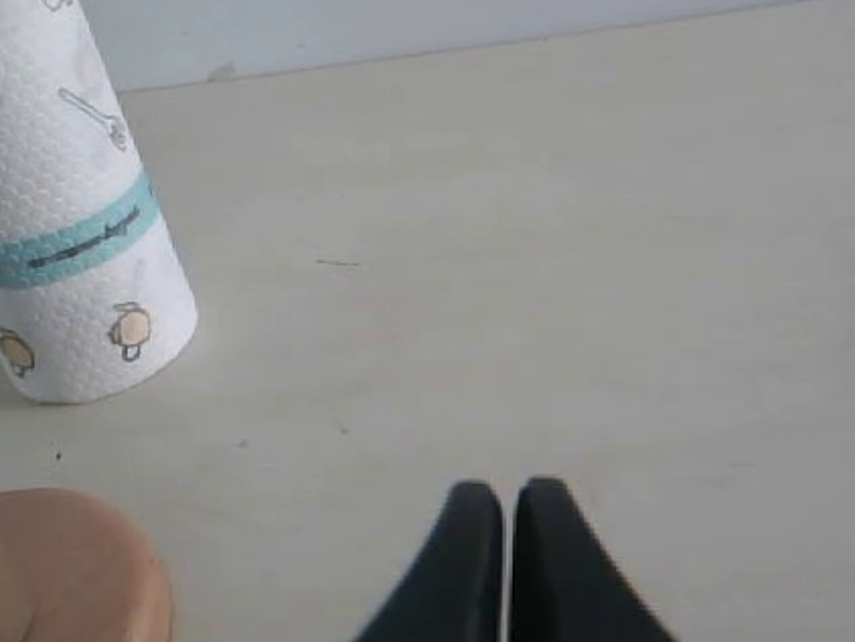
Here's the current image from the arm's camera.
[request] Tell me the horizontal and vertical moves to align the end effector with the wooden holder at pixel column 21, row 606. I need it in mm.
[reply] Roughly 148 mm left and 126 mm down.
